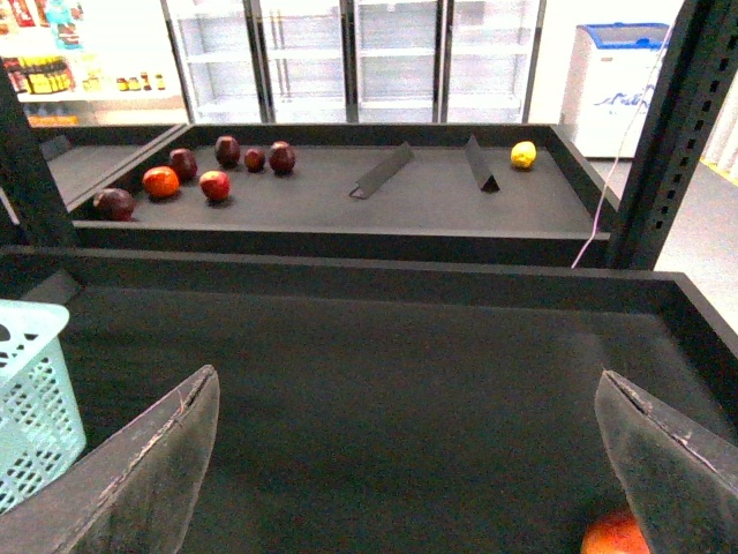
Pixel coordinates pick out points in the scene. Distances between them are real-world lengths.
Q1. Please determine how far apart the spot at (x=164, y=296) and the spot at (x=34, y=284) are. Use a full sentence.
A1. Taking depth into account, the spot at (x=164, y=296) and the spot at (x=34, y=284) are 24.0 cm apart.

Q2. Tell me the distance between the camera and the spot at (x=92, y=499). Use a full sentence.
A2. From the look of it, the spot at (x=92, y=499) is 6.3 cm from the camera.

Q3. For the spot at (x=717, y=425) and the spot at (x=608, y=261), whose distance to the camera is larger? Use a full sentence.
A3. Between the spot at (x=717, y=425) and the spot at (x=608, y=261), the more distant from the lens is the spot at (x=608, y=261).

